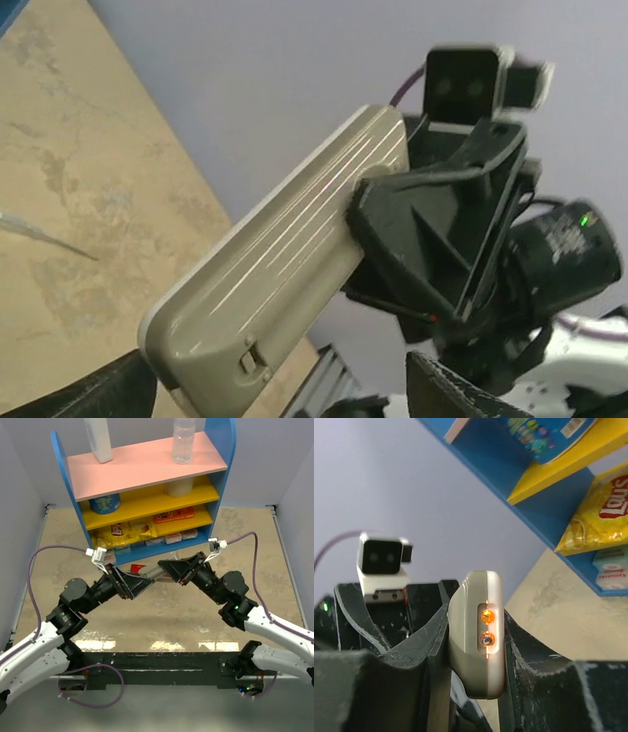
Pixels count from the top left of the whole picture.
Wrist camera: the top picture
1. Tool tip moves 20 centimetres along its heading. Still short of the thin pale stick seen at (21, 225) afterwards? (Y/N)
Y
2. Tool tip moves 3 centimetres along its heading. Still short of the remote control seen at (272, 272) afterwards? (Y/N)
N
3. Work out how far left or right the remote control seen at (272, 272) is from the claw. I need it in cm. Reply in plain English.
About 0.1 centimetres left.
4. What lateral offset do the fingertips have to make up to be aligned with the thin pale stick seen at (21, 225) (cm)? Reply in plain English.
It comes to 25.8 centimetres left.
